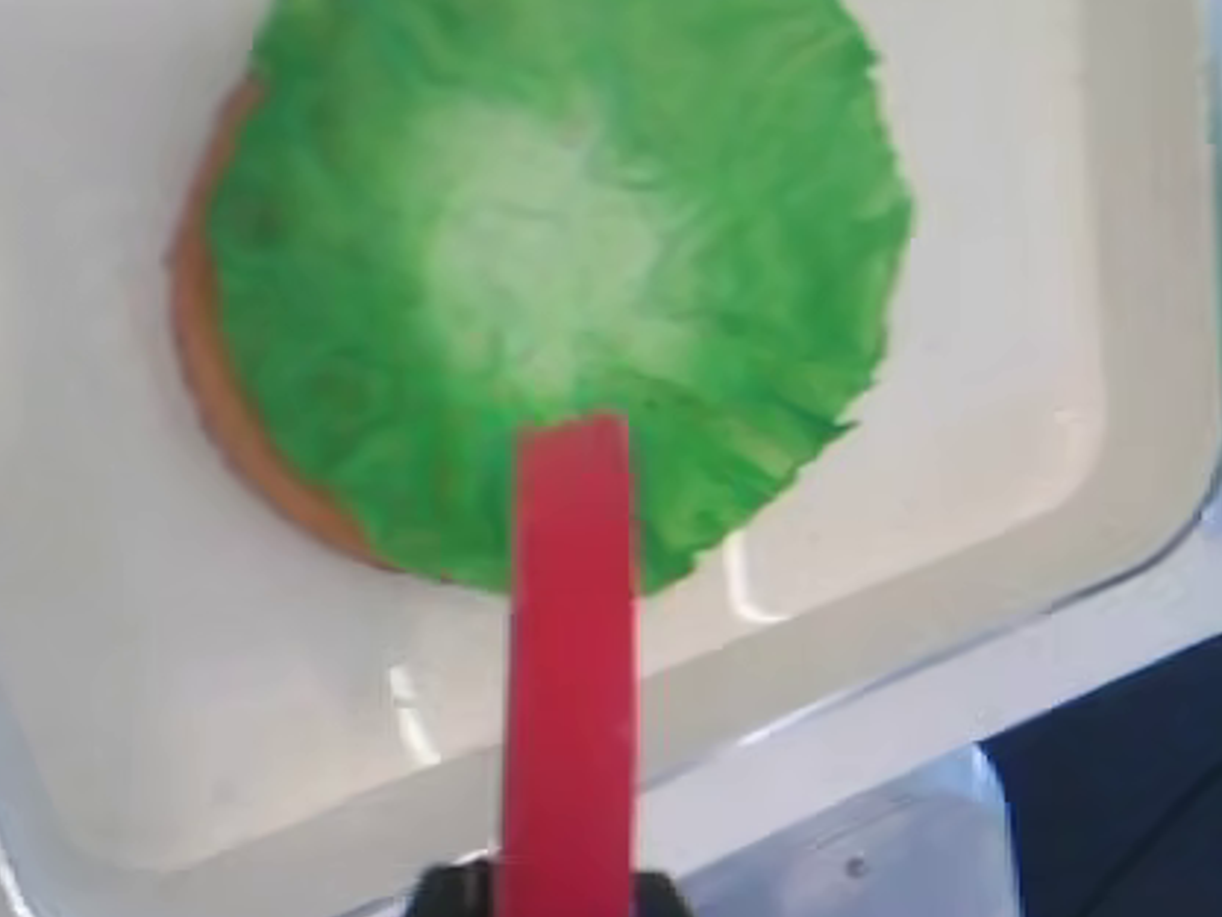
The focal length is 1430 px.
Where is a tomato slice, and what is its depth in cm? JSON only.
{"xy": [565, 630], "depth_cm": 8.9}
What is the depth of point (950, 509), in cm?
30.8
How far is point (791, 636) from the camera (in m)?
0.292
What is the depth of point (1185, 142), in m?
0.283
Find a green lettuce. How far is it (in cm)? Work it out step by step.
Position in the image: (547, 233)
Endpoints: (171, 274), (900, 274)
Apparent size = 900 - 171 = 729 px
True size ≈ 12.3 cm
Depth = focal length × true size / apparent size = 1430 × 12.3 / 729 = 24.1 cm
